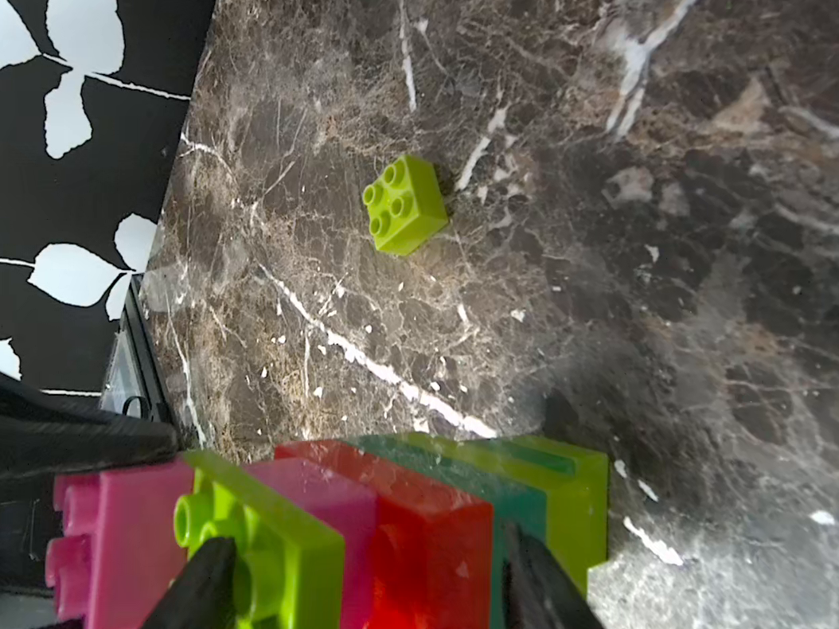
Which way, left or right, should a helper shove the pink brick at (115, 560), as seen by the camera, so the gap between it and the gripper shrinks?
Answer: Right
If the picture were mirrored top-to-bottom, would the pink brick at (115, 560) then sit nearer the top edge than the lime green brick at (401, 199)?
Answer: Yes
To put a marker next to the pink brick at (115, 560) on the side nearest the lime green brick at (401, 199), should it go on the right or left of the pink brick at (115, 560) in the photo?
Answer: Right
